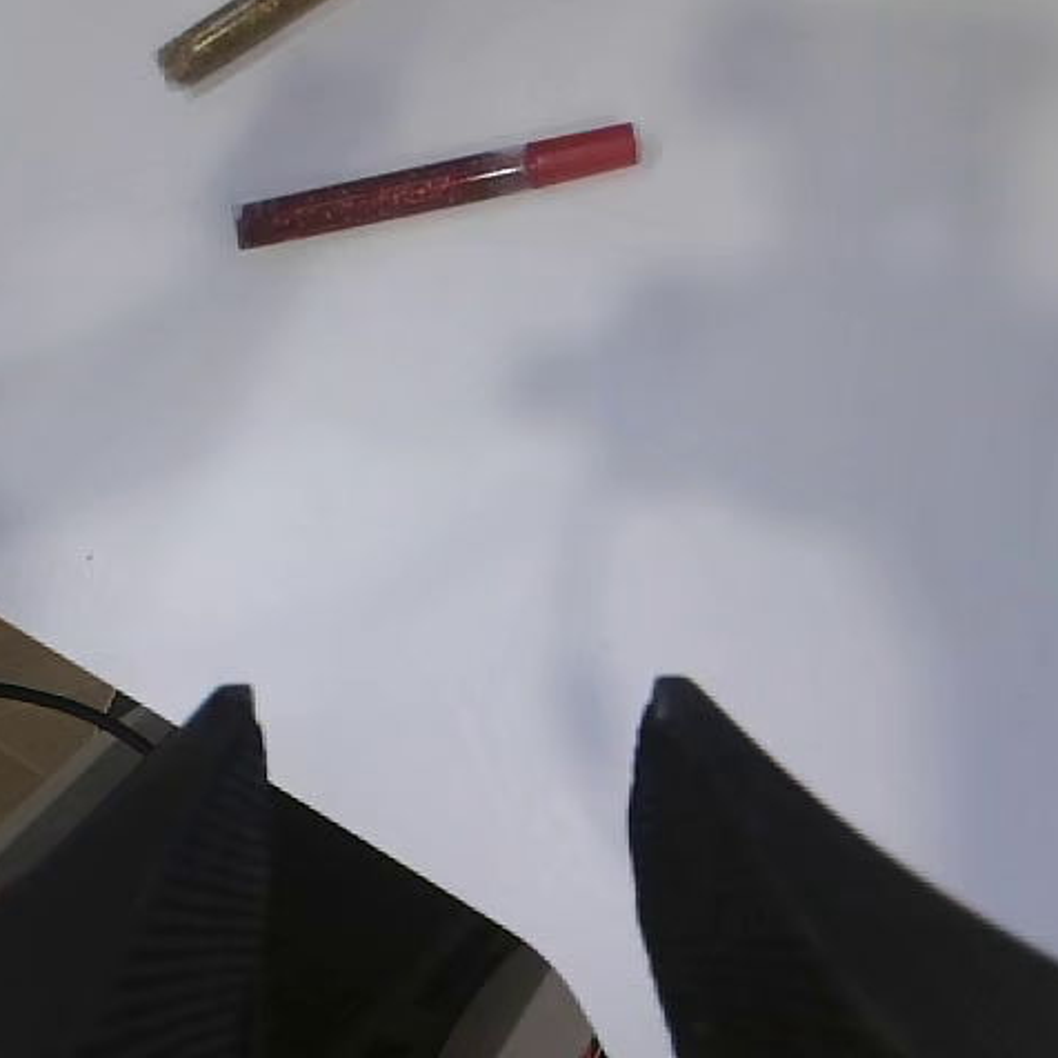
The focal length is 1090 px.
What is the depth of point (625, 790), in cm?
32.7
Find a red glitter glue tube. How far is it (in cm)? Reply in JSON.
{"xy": [545, 163], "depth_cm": 33.4}
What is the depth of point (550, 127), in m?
0.344
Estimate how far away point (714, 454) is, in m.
0.326
